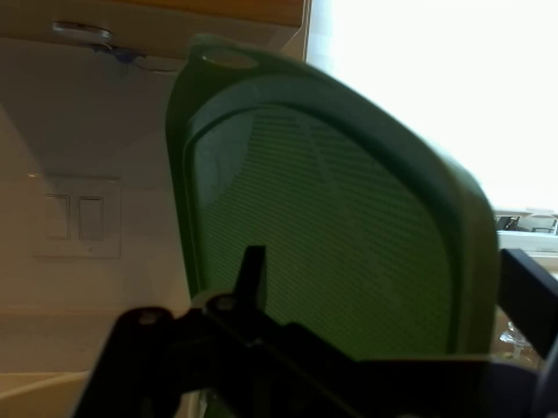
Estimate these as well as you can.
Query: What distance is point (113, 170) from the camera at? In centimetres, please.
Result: 65
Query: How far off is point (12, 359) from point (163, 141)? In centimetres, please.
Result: 41
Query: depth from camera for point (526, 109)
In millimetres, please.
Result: 745
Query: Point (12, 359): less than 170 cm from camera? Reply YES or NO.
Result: YES
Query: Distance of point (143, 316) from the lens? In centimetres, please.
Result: 11
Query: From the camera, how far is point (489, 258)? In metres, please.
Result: 0.12
